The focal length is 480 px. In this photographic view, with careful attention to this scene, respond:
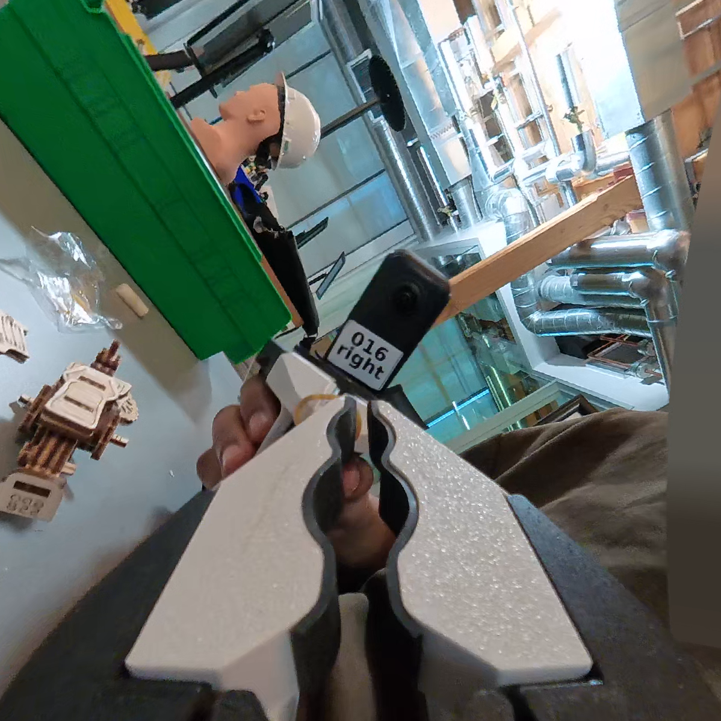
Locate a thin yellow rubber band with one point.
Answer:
(320,397)

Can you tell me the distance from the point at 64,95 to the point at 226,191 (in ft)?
4.76

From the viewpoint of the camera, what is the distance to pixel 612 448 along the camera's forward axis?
34.9cm

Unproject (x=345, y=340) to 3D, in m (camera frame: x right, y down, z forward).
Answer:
(-0.009, -0.009, 0.305)

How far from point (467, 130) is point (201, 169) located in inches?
183.91

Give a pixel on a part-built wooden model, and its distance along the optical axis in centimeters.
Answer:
(74,418), 15.5 centimeters

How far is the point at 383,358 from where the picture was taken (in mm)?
304

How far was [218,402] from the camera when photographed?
0.47m

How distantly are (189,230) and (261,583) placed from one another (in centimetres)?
40.9

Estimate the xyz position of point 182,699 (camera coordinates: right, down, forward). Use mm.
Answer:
(-22, 42, 54)

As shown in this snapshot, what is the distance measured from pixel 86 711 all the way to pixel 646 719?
0.07 m

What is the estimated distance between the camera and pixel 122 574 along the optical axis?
7.3cm

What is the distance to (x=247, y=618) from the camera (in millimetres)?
65

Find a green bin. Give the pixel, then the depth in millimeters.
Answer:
(105,143), 397 millimeters

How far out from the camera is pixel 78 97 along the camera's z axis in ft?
1.25

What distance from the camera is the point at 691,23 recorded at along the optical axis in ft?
9.40

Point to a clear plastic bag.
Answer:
(61, 274)

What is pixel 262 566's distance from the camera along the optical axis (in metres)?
0.07
